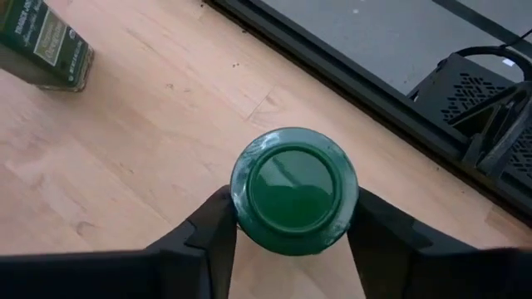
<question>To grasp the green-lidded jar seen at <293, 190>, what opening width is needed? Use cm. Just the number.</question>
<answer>4.3</answer>
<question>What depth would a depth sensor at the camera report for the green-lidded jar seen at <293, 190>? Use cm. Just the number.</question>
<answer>8.9</answer>
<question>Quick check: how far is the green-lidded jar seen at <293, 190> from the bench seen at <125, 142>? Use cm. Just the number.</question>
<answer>16.8</answer>
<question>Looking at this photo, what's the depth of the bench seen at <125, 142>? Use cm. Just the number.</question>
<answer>20.7</answer>
